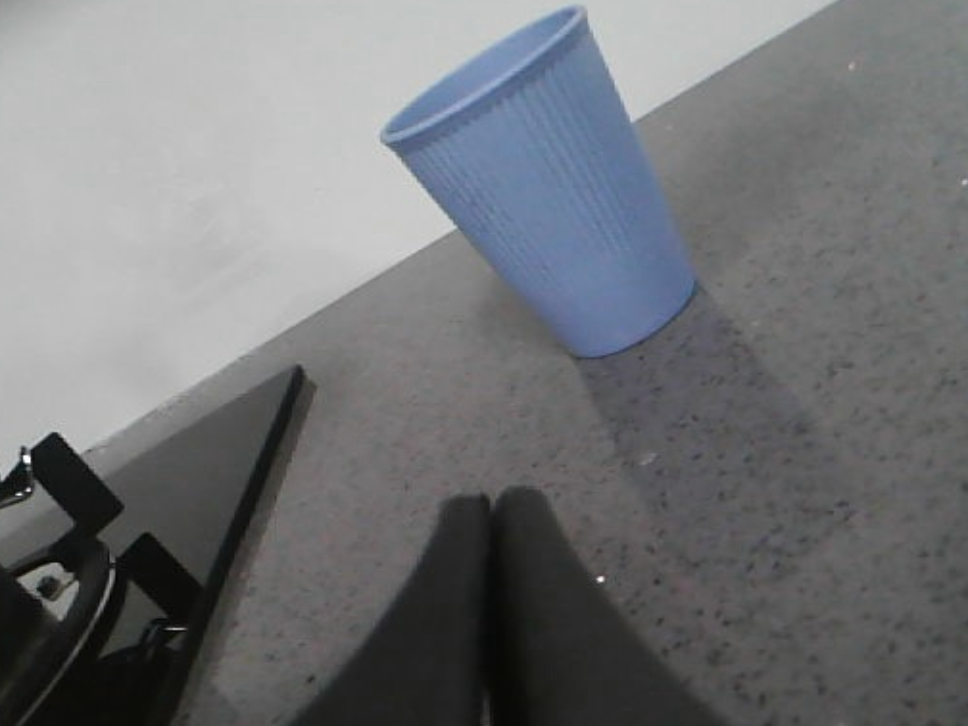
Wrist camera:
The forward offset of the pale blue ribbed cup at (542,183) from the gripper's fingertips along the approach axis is twenty centimetres.
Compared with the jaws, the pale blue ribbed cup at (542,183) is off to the right.
